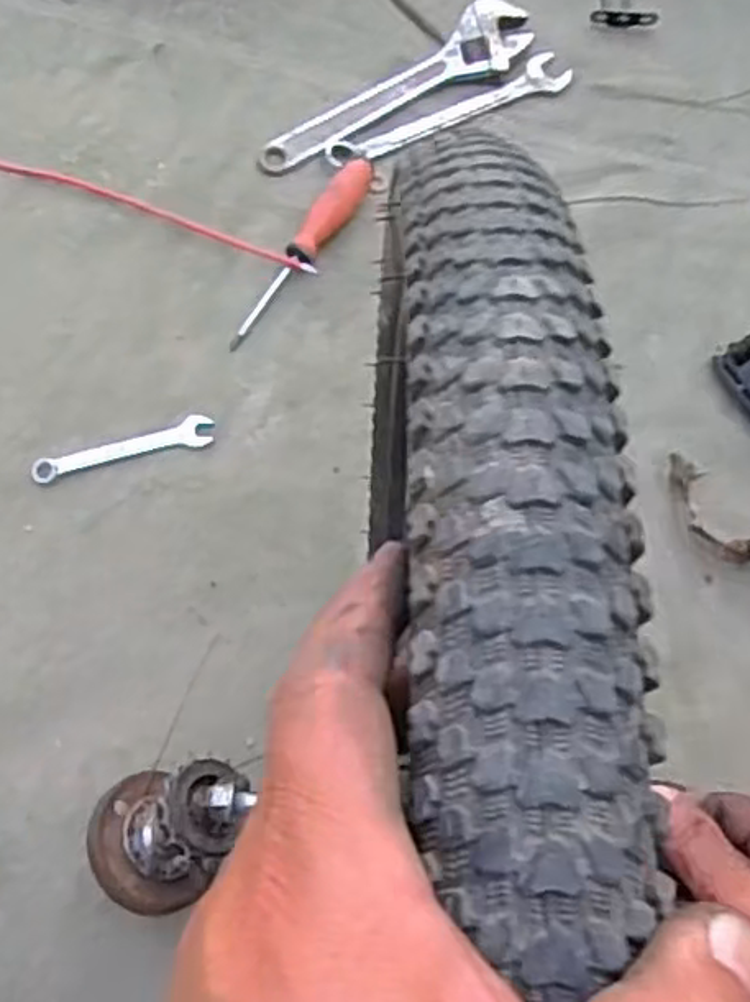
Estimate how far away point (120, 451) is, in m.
0.766
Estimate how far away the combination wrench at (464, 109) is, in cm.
88.3
